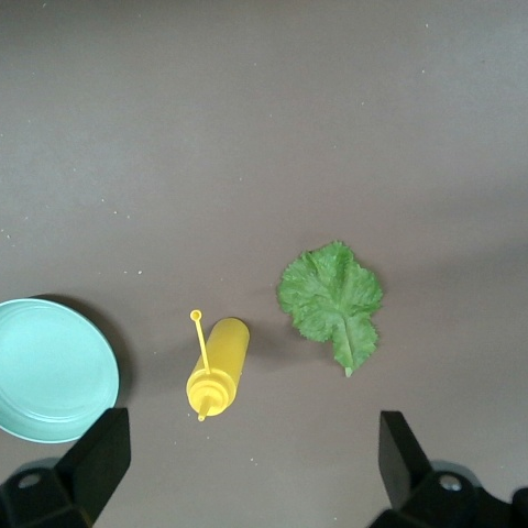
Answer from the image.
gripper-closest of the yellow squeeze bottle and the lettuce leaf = The yellow squeeze bottle.
